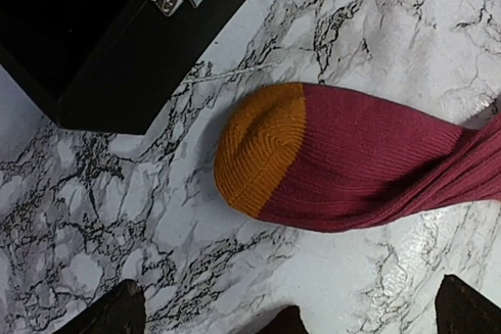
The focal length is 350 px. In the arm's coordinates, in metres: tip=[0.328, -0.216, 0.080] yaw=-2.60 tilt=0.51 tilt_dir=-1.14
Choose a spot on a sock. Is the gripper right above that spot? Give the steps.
Sock: pixel (315, 157)
Where the gripper would land: (281, 240)
Offset right in the image ≈ 0.015 m
Offset up in the image ≈ 0.042 m
Image right, in the arm's axes = (cos(yaw), sin(yaw)) = (cos(-2.60), sin(-2.60)) = (-0.857, -0.516)
Image up, in the arm's axes = (-sin(yaw), cos(yaw)) = (0.516, -0.857)
Move = offset right * image right + offset up * image up = 0.015 * (-0.857, -0.516) + 0.042 * (0.516, -0.857) = (0.009, -0.044) m
Goal = tip + move = (0.328, -0.216) + (0.009, -0.044) = (0.337, -0.260) m
Length of the move = sqrt(0.009^2 + (-0.044)^2) = 0.045 m
Lined up (within 0.02 m)? 0.045 >= 0.02, so no
